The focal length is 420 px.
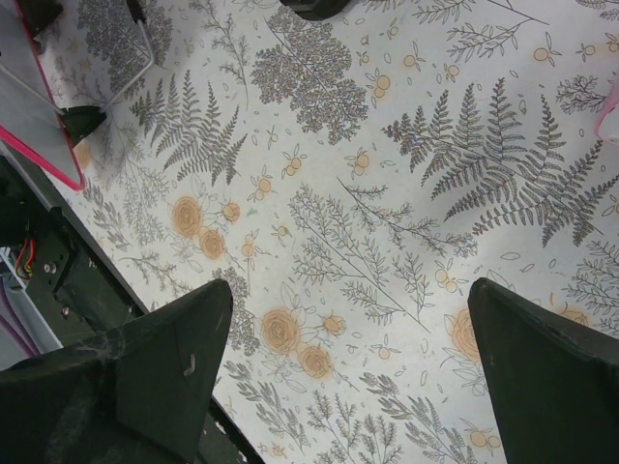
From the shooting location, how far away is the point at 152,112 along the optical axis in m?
0.439

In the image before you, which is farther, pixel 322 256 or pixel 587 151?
pixel 322 256

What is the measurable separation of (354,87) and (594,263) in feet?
0.688

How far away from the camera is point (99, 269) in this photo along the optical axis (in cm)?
49.3

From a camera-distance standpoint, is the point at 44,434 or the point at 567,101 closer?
the point at 44,434

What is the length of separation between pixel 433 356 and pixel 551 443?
0.226 metres

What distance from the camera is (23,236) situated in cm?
53.8

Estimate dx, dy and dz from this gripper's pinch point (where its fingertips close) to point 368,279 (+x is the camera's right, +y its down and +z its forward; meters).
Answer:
(0.032, 0.017, 0.175)

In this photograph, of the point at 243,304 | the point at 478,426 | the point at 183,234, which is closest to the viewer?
the point at 478,426

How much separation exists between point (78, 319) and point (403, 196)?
0.417 m

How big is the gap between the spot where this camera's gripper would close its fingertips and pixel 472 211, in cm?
16.8

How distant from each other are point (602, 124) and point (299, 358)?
0.917ft

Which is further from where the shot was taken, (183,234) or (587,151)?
(183,234)

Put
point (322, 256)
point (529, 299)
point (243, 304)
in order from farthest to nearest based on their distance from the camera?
1. point (243, 304)
2. point (322, 256)
3. point (529, 299)

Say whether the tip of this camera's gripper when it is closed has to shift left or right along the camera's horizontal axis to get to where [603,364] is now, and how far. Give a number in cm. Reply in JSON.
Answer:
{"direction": "right", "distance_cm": 3.6}

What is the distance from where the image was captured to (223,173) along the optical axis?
15.55 inches

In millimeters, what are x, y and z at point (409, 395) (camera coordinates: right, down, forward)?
(76, 125, 311)

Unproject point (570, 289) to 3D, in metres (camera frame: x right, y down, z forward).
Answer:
(0.167, 0.037, 0.251)

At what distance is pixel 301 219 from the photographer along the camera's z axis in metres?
0.354

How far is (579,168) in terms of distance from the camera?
0.245m

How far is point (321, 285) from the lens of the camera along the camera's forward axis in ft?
1.136

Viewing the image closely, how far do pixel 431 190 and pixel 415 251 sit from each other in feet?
0.151

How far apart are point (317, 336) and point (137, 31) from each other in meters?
0.357

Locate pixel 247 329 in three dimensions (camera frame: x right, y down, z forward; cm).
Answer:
(-5.6, 8.9, 38.9)

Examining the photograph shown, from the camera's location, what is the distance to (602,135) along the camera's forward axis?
0.215 meters

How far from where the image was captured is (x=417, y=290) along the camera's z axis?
30.4 cm

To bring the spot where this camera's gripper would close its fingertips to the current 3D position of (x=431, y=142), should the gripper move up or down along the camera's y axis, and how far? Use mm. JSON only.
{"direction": "up", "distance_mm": 84}
